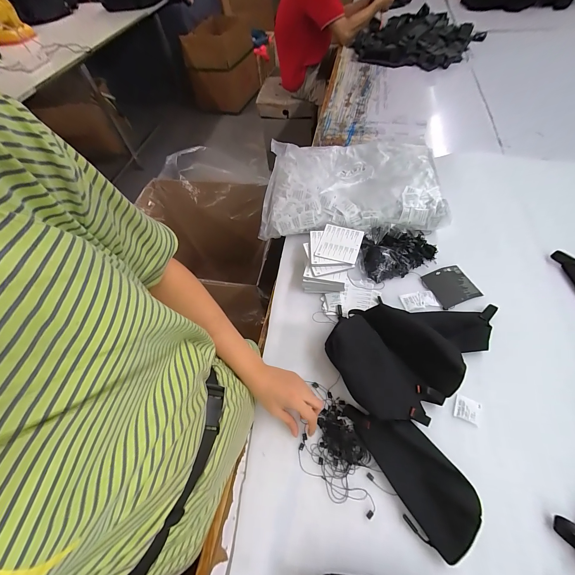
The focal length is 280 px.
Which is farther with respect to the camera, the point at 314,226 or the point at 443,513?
the point at 314,226

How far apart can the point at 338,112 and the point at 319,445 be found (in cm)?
123.2

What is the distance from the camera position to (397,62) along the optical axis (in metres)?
1.467

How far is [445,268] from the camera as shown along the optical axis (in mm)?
640

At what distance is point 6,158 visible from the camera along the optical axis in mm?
163

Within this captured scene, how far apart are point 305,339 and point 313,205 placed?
335 millimetres

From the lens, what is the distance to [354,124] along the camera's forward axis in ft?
3.534

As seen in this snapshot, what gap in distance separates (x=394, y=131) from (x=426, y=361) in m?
0.957

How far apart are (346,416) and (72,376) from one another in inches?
16.21

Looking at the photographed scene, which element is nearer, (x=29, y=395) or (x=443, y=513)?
(x=29, y=395)

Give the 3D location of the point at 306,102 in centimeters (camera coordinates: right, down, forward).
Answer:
(13.0, -128.1, 190.5)

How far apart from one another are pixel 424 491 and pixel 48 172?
571mm

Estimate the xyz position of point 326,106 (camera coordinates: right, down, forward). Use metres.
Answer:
(0.166, -0.775, 1.181)

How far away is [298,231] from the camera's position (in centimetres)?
70.3

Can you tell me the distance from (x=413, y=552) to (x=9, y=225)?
0.565 m

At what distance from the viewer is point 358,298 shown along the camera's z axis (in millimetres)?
609

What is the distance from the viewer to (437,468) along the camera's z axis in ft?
1.339

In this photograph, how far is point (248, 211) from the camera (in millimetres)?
1191

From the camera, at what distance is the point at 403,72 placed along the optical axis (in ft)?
4.902

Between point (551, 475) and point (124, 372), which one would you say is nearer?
point (124, 372)

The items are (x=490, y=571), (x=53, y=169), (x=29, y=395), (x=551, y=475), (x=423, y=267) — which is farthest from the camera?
(x=423, y=267)

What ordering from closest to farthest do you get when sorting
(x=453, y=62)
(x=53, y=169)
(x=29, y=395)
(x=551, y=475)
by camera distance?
(x=29, y=395) → (x=53, y=169) → (x=551, y=475) → (x=453, y=62)

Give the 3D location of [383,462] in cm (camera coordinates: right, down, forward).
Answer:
(15.1, 27.6, 43.5)
